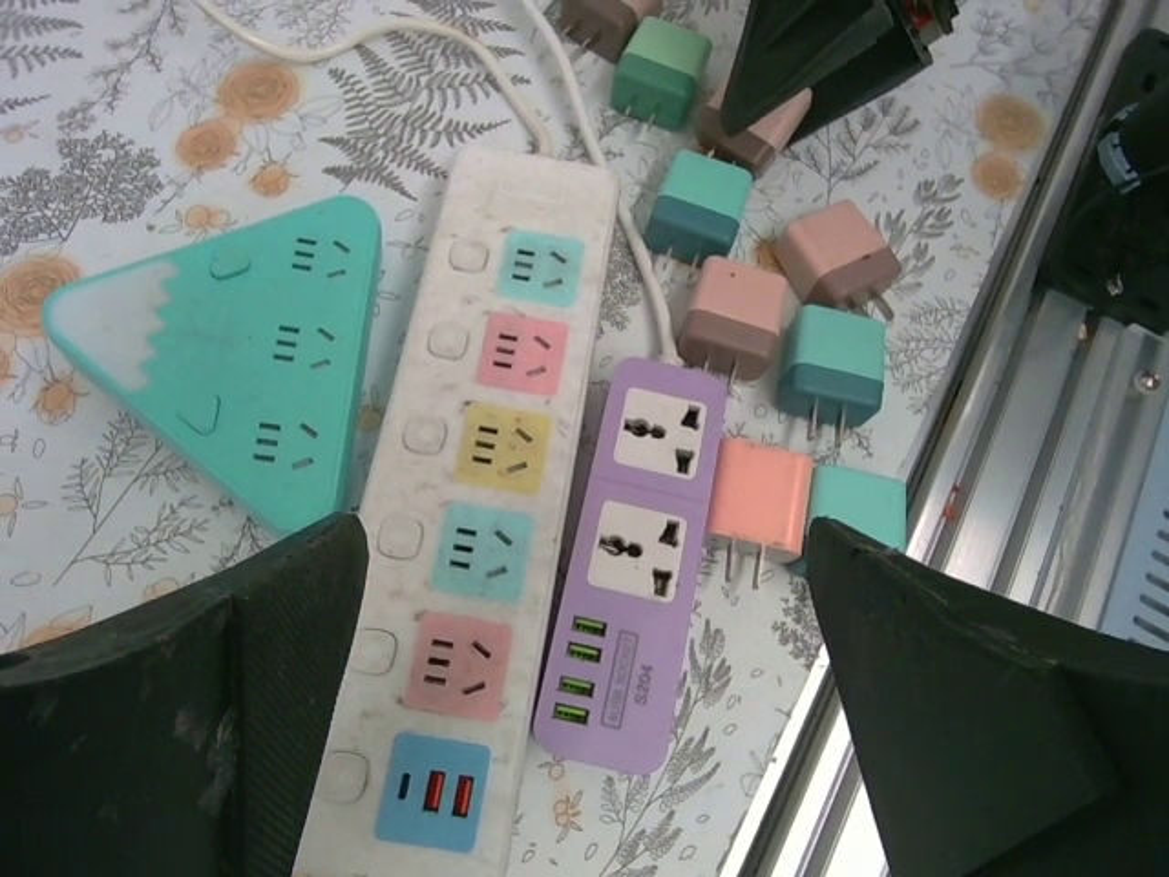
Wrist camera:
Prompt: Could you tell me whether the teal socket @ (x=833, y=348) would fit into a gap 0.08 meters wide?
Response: yes

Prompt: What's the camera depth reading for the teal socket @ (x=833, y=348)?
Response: 0.315 meters

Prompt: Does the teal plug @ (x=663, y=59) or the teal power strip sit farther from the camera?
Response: the teal plug

